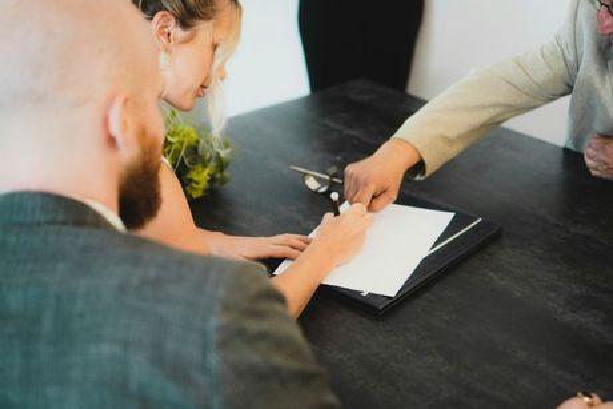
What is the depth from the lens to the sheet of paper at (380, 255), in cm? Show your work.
Opposite edges: (323, 282), (453, 213)
Actual size across the line of sight ≈ 26.8 cm
Size in pixels = √((453 - 323)² + (282 - 213)²) = 147 px
Focal length ≈ 690 px
Depth = focal length · actual size / size in pixels = 690 · 26.8 / 147 = 125.8 cm
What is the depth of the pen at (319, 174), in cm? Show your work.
Opposite edges: (289, 166), (343, 181)
Actual size across the line of sight ≈ 12.3 cm
Size in pixels = √((343 - 289)² + (181 - 166)²) = 56 px
Depth = focal length · actual size / size in pixels = 690 · 12.3 / 56 = 151.6 cm
